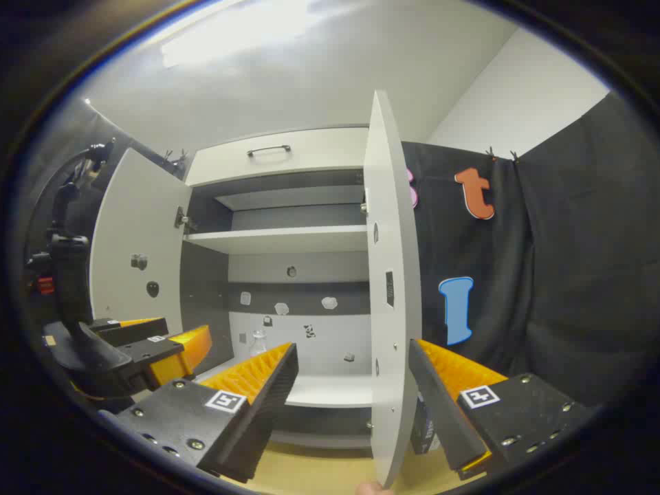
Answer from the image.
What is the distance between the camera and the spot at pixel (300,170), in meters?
About 0.484 m
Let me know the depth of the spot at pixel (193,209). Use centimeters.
About 53.5 cm
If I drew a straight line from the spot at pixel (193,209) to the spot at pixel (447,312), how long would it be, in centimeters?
About 93.4 cm
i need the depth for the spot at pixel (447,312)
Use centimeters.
About 70.9 cm
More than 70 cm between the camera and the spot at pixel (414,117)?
Yes
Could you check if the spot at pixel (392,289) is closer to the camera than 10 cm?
No
